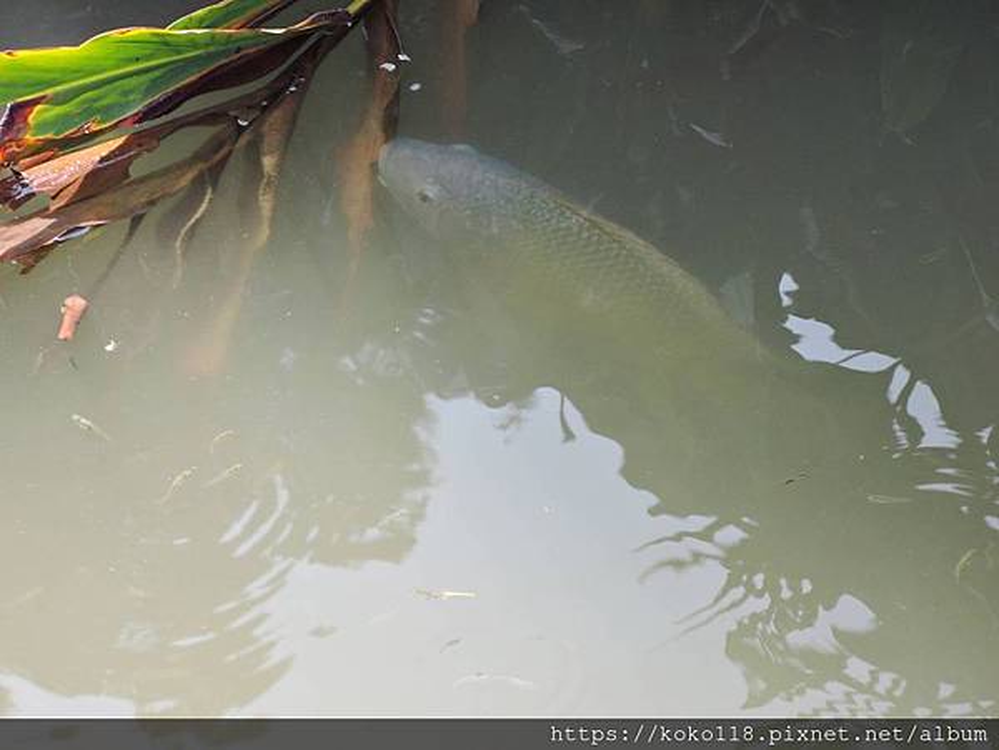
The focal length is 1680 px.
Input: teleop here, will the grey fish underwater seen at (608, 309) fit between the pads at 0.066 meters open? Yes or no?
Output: No.
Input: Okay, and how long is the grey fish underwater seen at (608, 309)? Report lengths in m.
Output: About 0.45 meters.
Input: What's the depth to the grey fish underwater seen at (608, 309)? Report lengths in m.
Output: About 1.43 meters.
